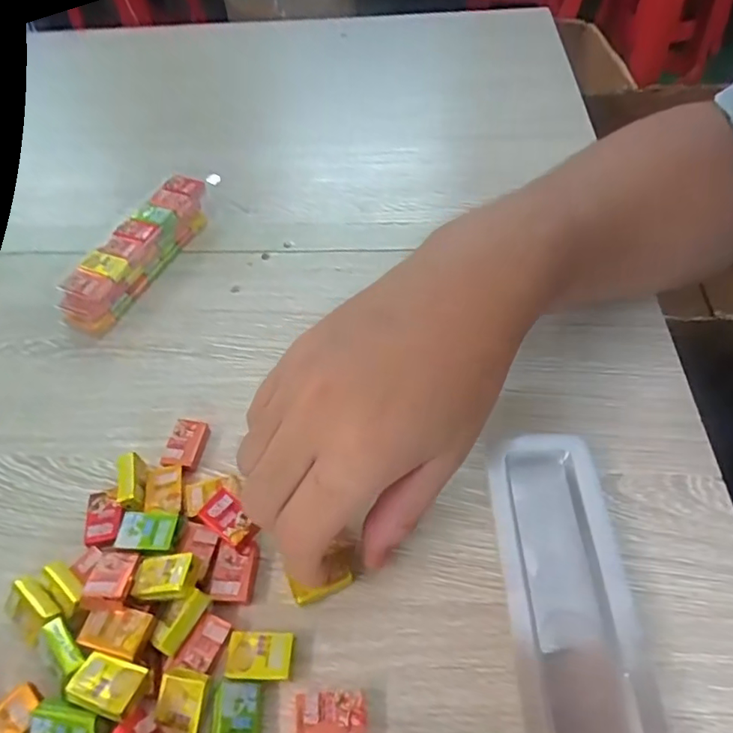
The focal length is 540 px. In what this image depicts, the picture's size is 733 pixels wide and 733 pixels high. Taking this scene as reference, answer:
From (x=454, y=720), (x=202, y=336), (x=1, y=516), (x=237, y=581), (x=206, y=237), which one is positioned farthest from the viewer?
(x=206, y=237)

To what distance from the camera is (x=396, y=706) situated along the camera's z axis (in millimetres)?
205

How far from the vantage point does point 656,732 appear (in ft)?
0.635

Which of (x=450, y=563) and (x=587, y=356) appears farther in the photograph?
(x=587, y=356)

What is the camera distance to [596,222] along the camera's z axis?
28.1 centimetres

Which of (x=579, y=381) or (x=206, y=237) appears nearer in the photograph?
(x=579, y=381)

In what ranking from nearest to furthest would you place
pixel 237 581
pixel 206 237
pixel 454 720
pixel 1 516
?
pixel 454 720, pixel 237 581, pixel 1 516, pixel 206 237

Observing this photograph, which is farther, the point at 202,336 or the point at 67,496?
the point at 202,336

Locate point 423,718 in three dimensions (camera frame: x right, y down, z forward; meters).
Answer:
(0.022, 0.133, 0.202)

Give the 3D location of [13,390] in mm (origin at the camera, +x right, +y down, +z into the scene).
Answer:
(-208, 14, 316)

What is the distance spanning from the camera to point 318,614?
0.227m

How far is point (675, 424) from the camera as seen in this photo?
0.881 ft

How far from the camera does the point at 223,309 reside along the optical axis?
34.6cm

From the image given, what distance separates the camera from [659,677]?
0.204 m

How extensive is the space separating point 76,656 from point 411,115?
0.609 metres

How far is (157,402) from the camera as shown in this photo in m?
0.302

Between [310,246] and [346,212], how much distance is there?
0.049 metres

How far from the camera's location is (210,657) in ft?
0.701

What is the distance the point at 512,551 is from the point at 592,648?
46 mm

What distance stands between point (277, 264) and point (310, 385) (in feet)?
0.617

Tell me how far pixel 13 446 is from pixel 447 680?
250 millimetres

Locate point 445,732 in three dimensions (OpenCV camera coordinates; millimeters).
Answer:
(29, 136, 199)

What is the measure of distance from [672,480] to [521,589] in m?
0.091
